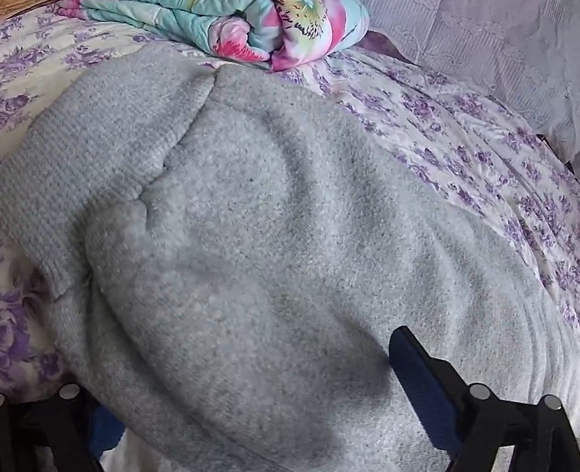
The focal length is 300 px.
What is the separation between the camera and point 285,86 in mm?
116

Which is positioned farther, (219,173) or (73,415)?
(219,173)

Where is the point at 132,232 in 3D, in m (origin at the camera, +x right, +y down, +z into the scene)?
(-0.035, -0.001, 0.059)

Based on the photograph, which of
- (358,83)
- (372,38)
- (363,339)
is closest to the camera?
(363,339)

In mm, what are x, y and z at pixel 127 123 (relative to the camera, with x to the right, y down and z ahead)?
(-47, -34, 74)

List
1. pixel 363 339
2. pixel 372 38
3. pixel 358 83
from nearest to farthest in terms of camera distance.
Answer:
pixel 363 339, pixel 358 83, pixel 372 38

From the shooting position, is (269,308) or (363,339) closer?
(269,308)

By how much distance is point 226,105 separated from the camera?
3.82 inches

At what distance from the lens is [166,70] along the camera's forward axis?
0.301ft

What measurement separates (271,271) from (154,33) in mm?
329

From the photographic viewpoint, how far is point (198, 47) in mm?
262

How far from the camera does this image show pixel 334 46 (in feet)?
1.16

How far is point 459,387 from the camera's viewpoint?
0.07 metres

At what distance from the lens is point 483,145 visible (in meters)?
0.45

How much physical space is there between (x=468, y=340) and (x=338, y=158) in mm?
123

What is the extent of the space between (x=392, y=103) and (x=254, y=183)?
39.2 cm

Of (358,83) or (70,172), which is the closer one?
(70,172)

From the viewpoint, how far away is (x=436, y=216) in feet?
0.54

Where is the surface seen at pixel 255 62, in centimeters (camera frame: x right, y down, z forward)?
(-3.2, -17.6, 26.3)

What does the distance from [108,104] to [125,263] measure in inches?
2.07

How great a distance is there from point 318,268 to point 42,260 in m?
0.10

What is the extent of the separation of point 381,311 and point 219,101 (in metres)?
0.11

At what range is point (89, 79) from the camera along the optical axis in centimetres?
6.9
